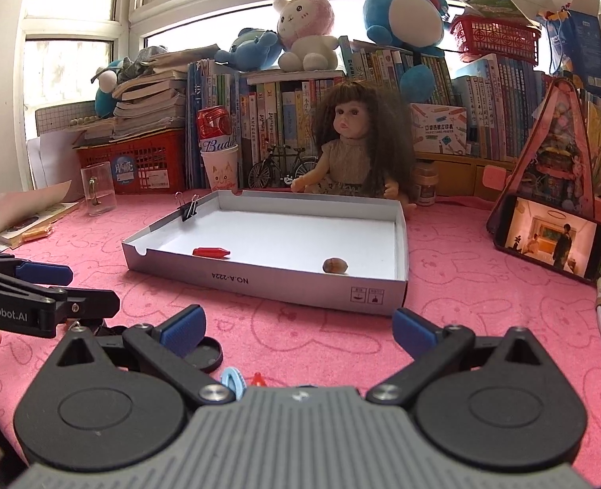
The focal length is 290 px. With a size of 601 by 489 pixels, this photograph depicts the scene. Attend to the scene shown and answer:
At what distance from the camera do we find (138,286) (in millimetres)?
279

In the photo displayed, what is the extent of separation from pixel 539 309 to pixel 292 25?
71.5 cm

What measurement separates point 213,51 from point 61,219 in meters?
0.524

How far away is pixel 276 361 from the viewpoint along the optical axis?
197 millimetres

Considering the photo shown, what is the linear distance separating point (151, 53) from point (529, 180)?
93.1cm

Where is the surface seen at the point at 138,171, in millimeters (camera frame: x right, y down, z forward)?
(-407, -181, 646)

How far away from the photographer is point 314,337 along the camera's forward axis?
8.65 inches

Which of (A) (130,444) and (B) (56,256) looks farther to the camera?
(B) (56,256)

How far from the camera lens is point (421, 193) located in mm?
495

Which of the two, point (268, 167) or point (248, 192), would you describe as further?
point (268, 167)

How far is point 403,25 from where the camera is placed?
18.40 inches

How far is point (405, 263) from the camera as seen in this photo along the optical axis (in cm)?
25.2

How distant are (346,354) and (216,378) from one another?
0.093 m

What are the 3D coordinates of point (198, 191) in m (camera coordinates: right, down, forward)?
(-0.227, -0.116, 0.623)

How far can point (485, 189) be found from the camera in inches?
19.40

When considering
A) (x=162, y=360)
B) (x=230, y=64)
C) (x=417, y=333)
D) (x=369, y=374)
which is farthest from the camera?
(x=230, y=64)

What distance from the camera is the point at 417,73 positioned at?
1.547 feet

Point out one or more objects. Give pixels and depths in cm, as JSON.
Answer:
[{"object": "black cap", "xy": [205, 353], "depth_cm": 19.8}, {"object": "white box tray", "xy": [266, 280], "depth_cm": 25.1}, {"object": "light blue clip", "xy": [231, 379], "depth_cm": 17.2}, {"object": "nut", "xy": [335, 265], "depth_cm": 29.1}]
